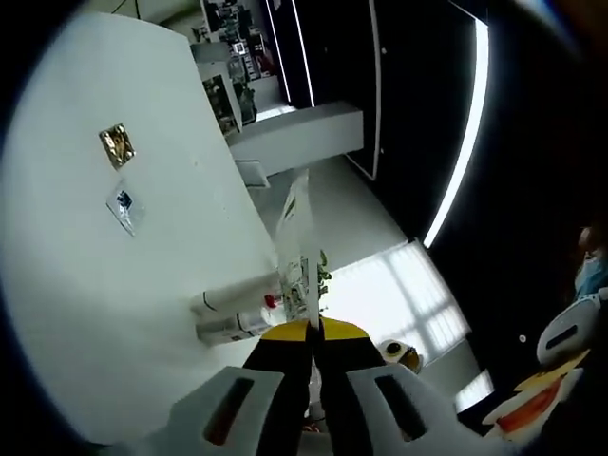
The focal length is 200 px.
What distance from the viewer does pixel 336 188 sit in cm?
367.2

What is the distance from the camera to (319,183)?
375.8cm

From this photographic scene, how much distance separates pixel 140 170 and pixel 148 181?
1.10 inches

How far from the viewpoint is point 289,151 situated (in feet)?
9.837

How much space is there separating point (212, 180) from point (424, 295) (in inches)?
113.01

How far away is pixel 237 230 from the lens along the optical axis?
2.444 ft

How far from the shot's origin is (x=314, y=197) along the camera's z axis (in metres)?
3.569

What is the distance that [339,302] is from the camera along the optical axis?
2527 millimetres

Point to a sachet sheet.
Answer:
(297,237)

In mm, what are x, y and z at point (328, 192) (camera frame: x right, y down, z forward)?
(357, -637, 3620)

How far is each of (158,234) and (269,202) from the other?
339.3 cm

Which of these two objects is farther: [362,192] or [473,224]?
[362,192]

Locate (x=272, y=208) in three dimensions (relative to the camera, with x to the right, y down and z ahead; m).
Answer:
(-0.642, -0.332, 3.497)

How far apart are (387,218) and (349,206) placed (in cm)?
68.4

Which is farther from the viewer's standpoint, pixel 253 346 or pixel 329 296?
pixel 329 296

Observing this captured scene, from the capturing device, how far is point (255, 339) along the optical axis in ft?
1.582

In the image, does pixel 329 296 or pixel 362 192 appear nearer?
pixel 329 296

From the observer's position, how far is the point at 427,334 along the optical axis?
6.720ft
